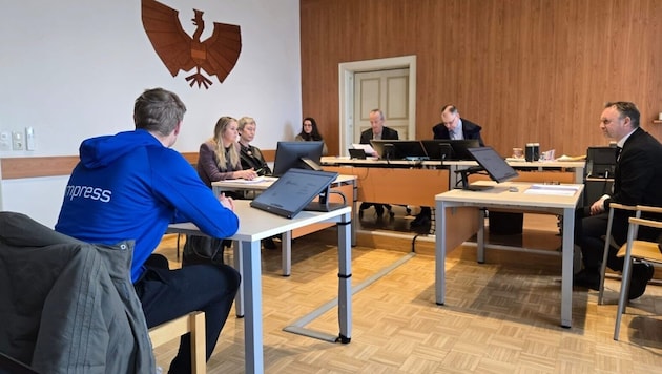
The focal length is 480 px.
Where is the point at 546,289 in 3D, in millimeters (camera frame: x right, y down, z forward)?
(1398, 663, 3111)

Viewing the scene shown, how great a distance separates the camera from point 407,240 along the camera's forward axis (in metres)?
4.12

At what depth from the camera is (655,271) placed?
3.27 m

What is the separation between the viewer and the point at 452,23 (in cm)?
596

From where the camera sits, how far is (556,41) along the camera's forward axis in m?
5.44

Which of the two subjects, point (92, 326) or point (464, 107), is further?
point (464, 107)

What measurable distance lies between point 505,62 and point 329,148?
108 inches

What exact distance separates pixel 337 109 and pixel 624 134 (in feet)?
14.8

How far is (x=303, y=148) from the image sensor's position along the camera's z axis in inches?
132

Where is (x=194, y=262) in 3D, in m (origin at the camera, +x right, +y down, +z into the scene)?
(-0.79, 0.44, 2.79)

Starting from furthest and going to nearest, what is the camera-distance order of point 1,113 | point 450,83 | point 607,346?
point 450,83, point 1,113, point 607,346

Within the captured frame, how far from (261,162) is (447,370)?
2.76 m

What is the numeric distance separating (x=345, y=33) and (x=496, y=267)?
4.25 metres

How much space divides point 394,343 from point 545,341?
733 millimetres

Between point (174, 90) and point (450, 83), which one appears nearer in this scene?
point (174, 90)

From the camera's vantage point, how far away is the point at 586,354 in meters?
2.20

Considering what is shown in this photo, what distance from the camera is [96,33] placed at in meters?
4.30

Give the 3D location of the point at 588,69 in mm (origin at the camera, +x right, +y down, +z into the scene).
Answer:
(2854, -1296, 5316)

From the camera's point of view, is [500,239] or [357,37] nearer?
[500,239]

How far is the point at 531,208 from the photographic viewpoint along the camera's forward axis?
2.81 metres

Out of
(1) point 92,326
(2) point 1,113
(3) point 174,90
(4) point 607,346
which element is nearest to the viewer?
(1) point 92,326

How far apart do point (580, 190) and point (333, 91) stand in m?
4.44

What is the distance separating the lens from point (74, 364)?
0.98 m
